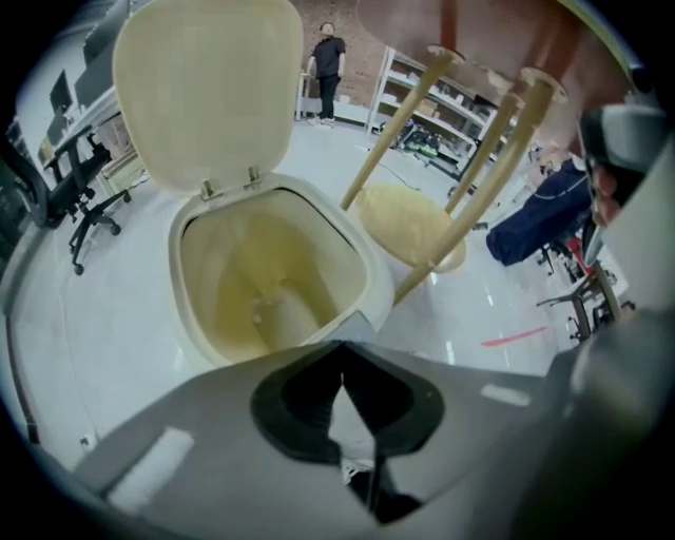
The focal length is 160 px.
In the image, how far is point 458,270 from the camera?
763 mm

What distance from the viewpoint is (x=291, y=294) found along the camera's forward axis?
1.551ft

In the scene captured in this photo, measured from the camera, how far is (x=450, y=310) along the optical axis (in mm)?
615

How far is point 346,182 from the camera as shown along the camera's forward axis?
1027mm

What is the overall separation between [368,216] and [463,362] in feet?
2.268

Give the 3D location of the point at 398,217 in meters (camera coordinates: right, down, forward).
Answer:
(0.165, -0.124, 0.421)

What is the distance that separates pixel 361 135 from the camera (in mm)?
1992

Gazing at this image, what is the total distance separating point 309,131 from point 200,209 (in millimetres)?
2225

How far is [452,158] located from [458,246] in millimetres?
3290

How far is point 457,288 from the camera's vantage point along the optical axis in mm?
692

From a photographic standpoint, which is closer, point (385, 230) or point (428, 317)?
point (385, 230)

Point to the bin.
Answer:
(365, 264)

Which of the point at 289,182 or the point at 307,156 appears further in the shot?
the point at 307,156

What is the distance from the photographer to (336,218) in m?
0.209

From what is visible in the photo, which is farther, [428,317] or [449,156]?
[449,156]

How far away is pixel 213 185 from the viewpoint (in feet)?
0.565

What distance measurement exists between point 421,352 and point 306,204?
607 millimetres

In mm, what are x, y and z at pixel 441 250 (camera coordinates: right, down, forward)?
(196, -22, 274)
